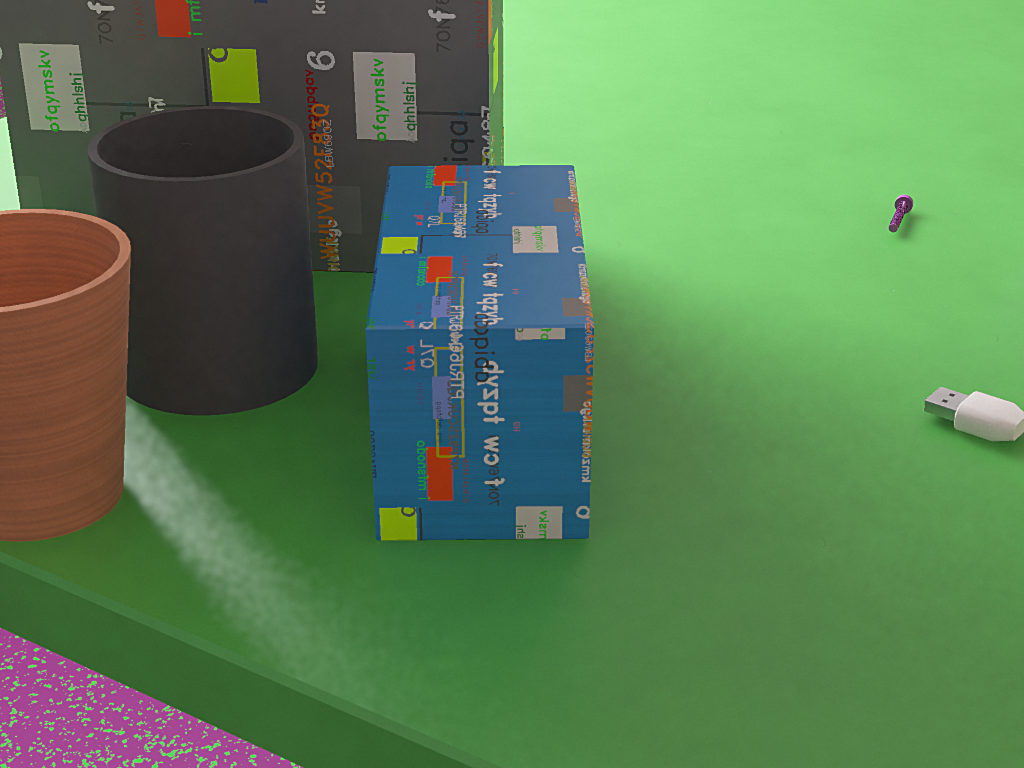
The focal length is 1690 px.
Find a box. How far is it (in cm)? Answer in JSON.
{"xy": [480, 356], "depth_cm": 47.2}
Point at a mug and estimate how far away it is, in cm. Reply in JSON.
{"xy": [211, 255], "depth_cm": 54.1}
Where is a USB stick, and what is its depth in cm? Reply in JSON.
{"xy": [978, 414], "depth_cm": 55.0}
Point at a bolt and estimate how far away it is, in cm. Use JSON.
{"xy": [901, 209], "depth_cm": 70.9}
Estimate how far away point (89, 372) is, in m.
0.481
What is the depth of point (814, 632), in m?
0.462
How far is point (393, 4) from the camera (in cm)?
61.5
